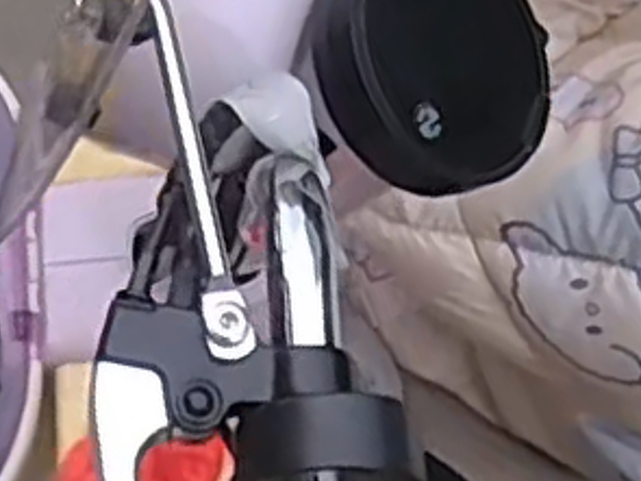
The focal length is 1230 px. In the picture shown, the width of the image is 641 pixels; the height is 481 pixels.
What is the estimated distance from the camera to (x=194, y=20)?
53.1cm

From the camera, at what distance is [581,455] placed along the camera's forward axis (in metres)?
0.981

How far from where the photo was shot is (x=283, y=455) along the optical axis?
0.359m

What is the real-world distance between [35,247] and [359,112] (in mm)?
325

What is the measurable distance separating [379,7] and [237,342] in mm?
187

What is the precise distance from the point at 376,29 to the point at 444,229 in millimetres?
344

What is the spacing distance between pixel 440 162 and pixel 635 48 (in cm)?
34.1

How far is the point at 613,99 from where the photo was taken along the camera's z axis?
775mm

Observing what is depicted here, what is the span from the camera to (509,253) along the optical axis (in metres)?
0.813

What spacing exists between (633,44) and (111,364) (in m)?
0.540

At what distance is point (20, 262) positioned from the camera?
2.427 feet

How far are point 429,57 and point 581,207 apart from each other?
0.285 m

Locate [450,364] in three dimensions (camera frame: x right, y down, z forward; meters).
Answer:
(0.112, 0.107, 1.103)

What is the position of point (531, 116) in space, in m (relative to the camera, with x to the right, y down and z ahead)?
(0.091, -0.054, 0.547)

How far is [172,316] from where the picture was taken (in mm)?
367

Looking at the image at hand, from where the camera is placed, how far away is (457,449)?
3.655 feet

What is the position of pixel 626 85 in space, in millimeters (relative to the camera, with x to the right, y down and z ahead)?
(188, -96, 781)

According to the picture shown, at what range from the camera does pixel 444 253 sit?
835 mm
